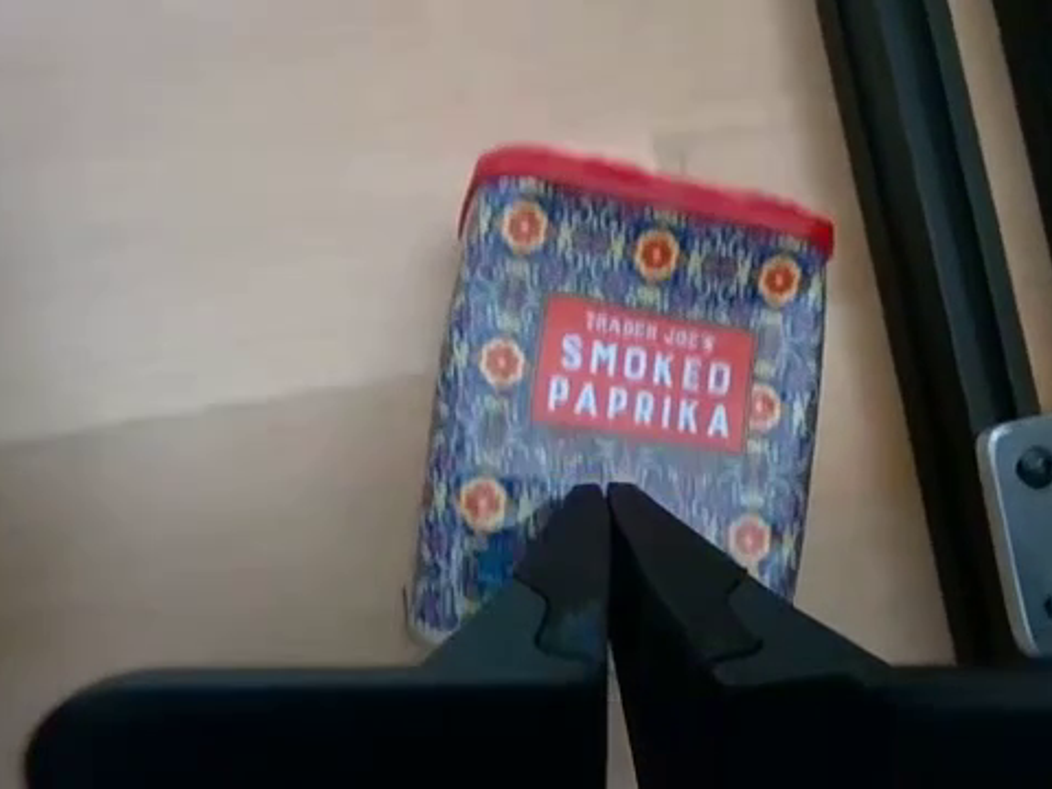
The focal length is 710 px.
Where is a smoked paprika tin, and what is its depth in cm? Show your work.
Pixel: (632, 351)
Edges: (438, 387), (812, 437)
Apparent size = sqrt((812 - 438)**2 + (437 - 387)**2) = 377 px
Real size ~ 6.6 cm
Depth = focal length * real size / apparent size = 710 * 6.6 / 377 = 12.4 cm
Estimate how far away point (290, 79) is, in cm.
15.6
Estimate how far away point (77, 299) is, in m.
0.14
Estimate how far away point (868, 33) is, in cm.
17.0
